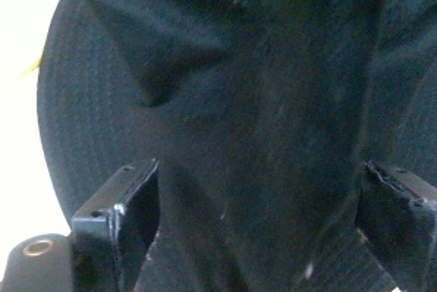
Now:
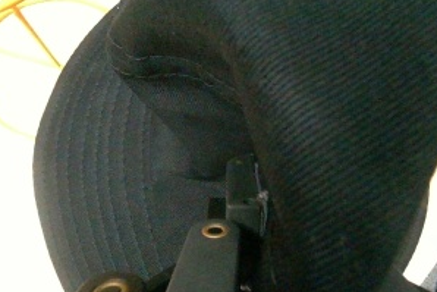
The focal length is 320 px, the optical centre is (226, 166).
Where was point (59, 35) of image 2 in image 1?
out of view
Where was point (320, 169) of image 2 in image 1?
moved
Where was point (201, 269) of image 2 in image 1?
moved
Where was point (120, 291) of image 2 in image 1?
on the gripper
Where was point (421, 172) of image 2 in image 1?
on the gripper
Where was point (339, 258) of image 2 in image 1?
on the gripper
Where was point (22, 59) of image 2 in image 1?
out of view
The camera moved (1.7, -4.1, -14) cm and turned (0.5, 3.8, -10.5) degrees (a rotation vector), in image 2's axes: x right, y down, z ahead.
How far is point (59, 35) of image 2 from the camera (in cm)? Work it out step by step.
Match in image 1: out of view, so can't triangulate
Estimated depth ≈ 33.2 cm
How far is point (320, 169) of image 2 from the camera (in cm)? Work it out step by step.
Match in image 1: it moved, so can't triangulate
Estimated depth ≈ 5.4 cm
